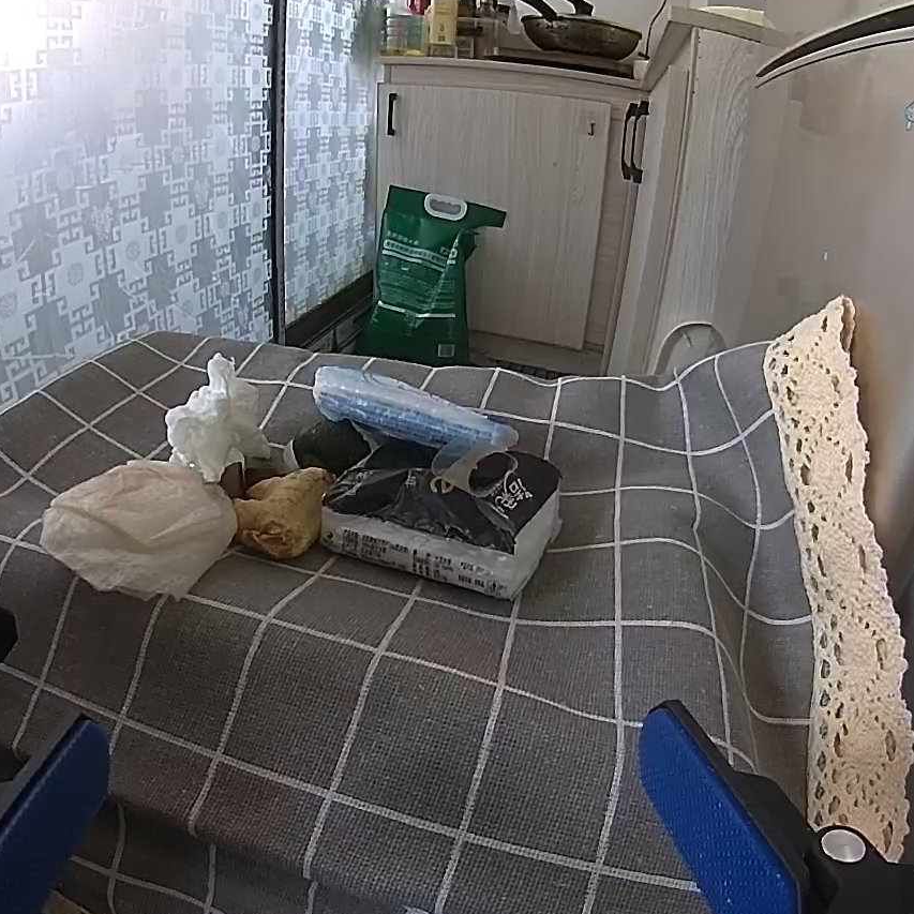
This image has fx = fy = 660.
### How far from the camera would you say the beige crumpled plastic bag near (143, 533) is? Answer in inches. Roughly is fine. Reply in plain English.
The camera is separated from the beige crumpled plastic bag near (143, 533) by 7 in.

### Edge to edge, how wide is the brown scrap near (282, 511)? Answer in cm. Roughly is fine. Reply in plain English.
The physical width of the brown scrap near (282, 511) comes out to 3 cm.

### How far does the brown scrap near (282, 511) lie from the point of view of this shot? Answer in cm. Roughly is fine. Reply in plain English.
The range from the camera to the brown scrap near (282, 511) is 22 cm.

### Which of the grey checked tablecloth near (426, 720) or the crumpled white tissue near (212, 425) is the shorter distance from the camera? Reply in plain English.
In the depth comparison of the grey checked tablecloth near (426, 720) and the crumpled white tissue near (212, 425), the closer one is the grey checked tablecloth.

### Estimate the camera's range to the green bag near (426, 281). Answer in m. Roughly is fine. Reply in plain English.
The green bag near (426, 281) is at a depth of 1.39 m.

